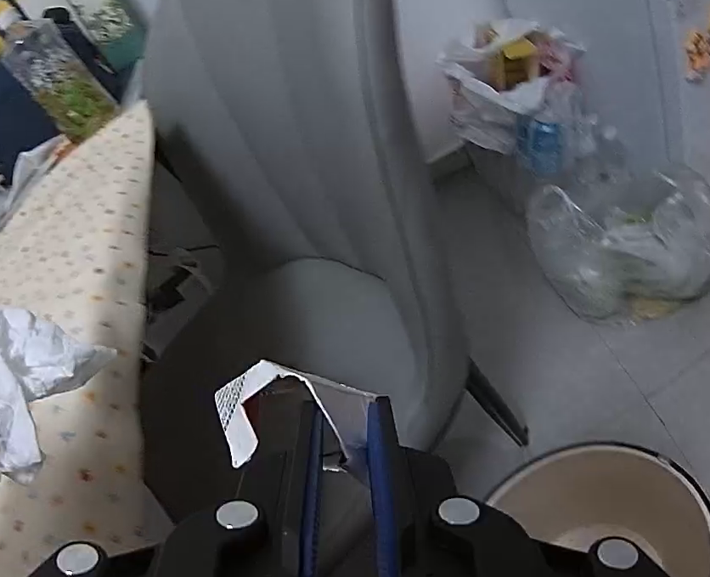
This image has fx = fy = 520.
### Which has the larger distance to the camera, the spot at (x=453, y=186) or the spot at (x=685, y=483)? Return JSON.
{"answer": "spot at (x=453, y=186)"}

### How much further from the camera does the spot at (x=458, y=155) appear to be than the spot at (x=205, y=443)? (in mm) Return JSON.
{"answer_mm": 725}

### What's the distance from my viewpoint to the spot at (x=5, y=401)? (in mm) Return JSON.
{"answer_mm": 176}

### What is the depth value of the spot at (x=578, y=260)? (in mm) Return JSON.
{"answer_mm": 854}

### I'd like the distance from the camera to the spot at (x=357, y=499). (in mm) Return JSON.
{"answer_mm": 485}

